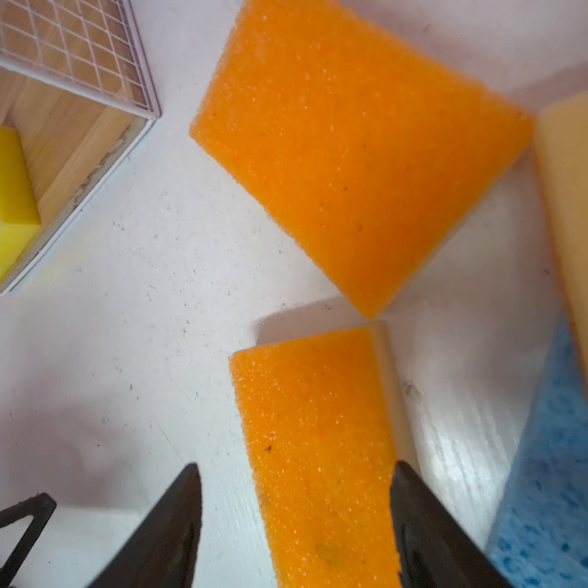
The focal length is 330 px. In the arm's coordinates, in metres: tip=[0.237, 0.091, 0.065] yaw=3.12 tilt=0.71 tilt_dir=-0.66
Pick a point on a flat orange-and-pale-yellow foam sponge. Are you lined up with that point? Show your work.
Flat orange-and-pale-yellow foam sponge: at (317, 458)
Where the gripper would land, going straight down: (336, 434)
Error right in the picture: about -0.008 m
Error up in the picture: about -0.011 m
Picture right, in the arm's axes = (cos(yaw), sin(yaw)) = (cos(3.12), sin(3.12)) = (-1.000, 0.022)
Picture up, in the arm's axes = (-sin(yaw), cos(yaw)) = (-0.022, -1.000)
Move = error right * picture right + error up * picture up = -0.008 * (-1.000, 0.022) + (-0.011) * (-0.022, -1.000) = (0.008, 0.011) m
New position = tip + move = (0.237, 0.091) + (0.008, 0.011) = (0.245, 0.102) m
Length of the move = sqrt(0.008^2 + 0.011^2) = 0.014 m
Lined up (within 0.02 m)? 0.014 < 0.02, so yes
